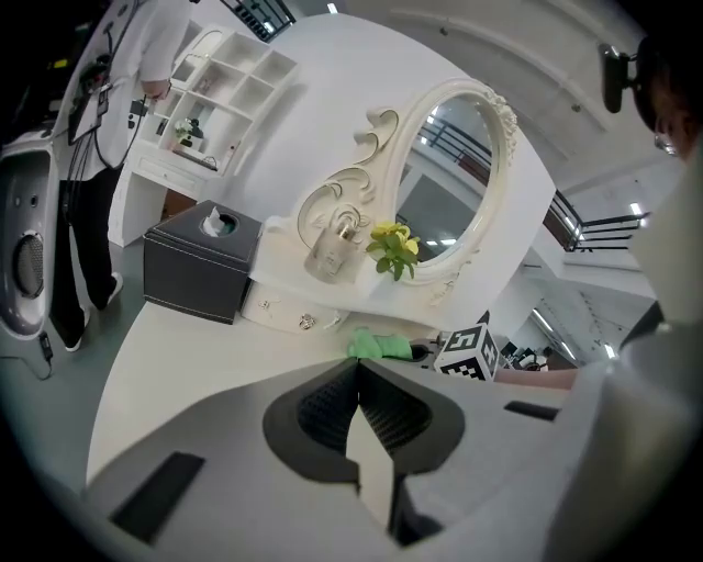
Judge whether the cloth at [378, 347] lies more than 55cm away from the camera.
No.

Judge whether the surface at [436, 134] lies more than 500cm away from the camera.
No.

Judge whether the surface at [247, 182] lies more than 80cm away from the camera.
Yes.

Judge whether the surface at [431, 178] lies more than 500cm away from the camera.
No.

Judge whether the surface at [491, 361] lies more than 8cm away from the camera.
Yes.

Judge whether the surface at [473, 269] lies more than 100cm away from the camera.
No.

